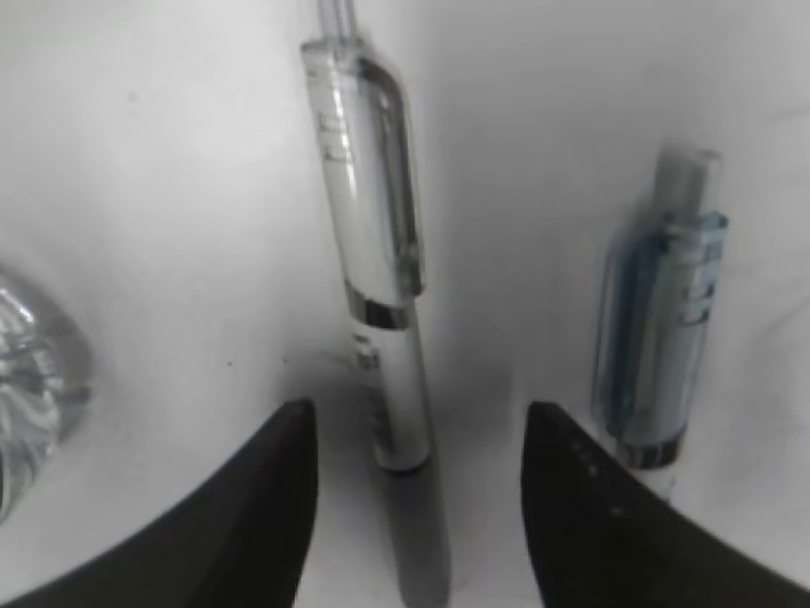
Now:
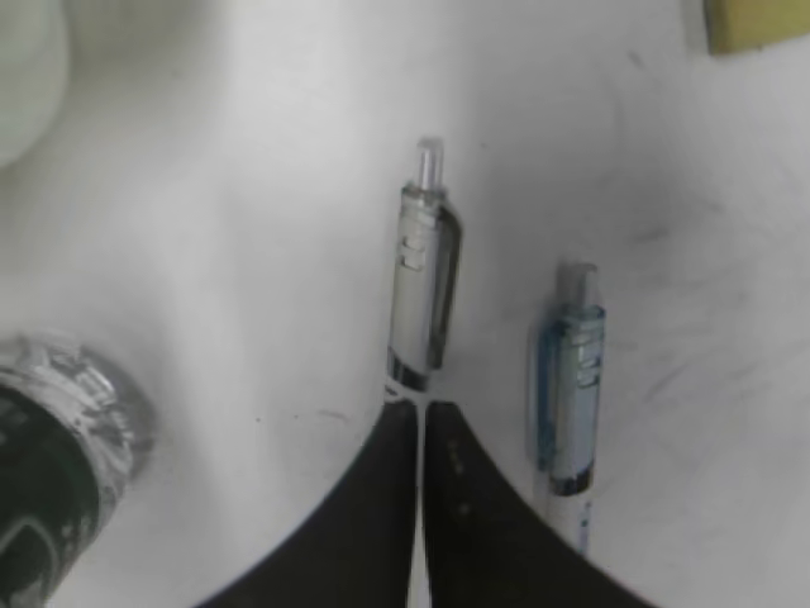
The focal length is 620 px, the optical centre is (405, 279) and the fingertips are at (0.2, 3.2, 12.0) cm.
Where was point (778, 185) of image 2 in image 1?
out of view
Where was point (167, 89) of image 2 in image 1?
out of view
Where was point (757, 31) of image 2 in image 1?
out of view
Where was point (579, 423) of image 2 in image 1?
[674, 375]
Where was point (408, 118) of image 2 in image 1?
out of view
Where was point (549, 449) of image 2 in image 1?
[625, 408]
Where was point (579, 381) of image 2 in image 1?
[681, 317]
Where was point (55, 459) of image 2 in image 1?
out of view
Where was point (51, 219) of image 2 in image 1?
out of view
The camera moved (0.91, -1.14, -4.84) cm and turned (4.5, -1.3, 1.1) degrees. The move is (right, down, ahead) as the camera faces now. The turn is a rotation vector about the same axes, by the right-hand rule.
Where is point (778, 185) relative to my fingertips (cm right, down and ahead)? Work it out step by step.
Same point in image 1: out of view, so can't triangulate
Depth by eye: about 15.4 cm
Right of the camera = (x - centre x) * depth / focal length = (778 - 405) * 15.4 / 620 = 9.3 cm
Down from the camera = (y - centre y) * depth / focal length = (185 - 279) * 15.4 / 620 = -2.3 cm
Offset = (right, down, depth) - fingertips = (9.3, -2.3, 15.4) - (0.2, 3.2, 12.0) = (9.1, -5.5, 3.4) cm
Would closing now pinch that exact spot? no
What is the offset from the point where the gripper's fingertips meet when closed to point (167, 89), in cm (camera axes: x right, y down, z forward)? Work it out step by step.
Same point in image 1: out of view, so can't triangulate
Depth by eye: about 15.3 cm
Right of the camera = (x - centre x) * depth / focal length = (167 - 405) * 15.3 / 620 = -5.9 cm
Down from the camera = (y - centre y) * depth / focal length = (89 - 279) * 15.3 / 620 = -4.7 cm
Offset = (right, down, depth) - fingertips = (-5.9, -4.7, 15.3) - (0.2, 3.2, 12.0) = (-6.1, -7.9, 3.3) cm
Would closing now pinch that exact spot? no
